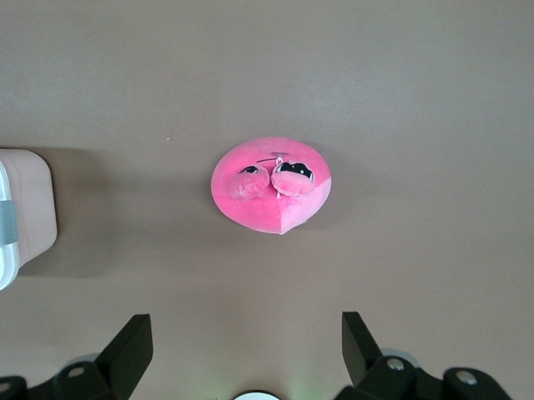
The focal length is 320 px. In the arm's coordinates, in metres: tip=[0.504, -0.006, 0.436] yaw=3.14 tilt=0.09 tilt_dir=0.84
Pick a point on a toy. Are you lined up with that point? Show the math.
Toy: at (271, 185)
Spot straight below the gripper: (272, 205)
Gap right in the picture ≈ 0.000 m
Gap up in the picture ≈ 0.029 m
Picture right, in the arm's axes = (cos(yaw), sin(yaw)) = (cos(3.14), sin(3.14)) = (-1.000, 0.002)
Picture up, in the arm's axes = (-sin(yaw), cos(yaw)) = (-0.002, -1.000)
Move = gap right × picture right + gap up × picture up = 0.000 × (-1.000, 0.002) + 0.029 × (-0.002, -1.000) = (0.000, -0.029) m
Target = tip + move = (0.504, -0.006) + (0.000, -0.029) = (0.504, -0.035) m
Length of the move = √(0.000² + (-0.029)²) = 0.029 m
Lined up (within 0.02 m)? 0.029 ≥ 0.02, so no
